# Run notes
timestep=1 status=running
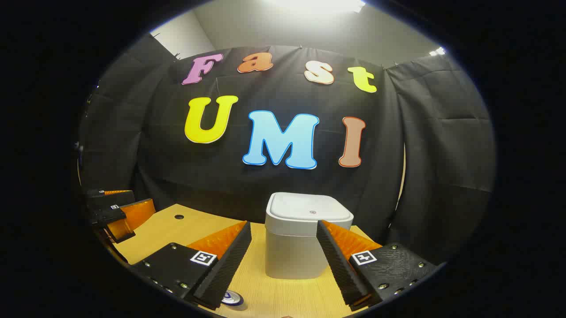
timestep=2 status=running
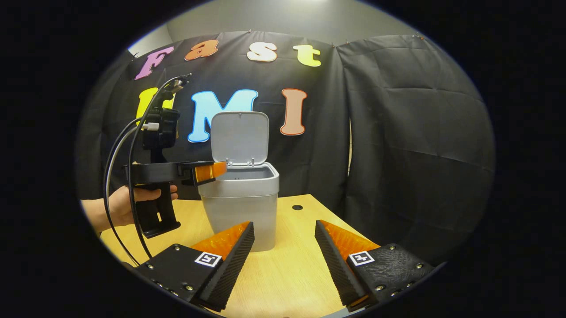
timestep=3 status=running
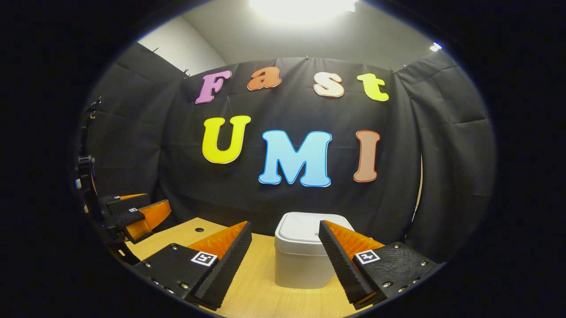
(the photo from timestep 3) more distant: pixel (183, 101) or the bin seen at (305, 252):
pixel (183, 101)
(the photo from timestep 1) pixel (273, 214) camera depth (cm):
28.9
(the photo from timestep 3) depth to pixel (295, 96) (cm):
70.2
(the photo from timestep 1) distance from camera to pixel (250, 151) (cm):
66.3
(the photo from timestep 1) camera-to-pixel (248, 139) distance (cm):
66.5
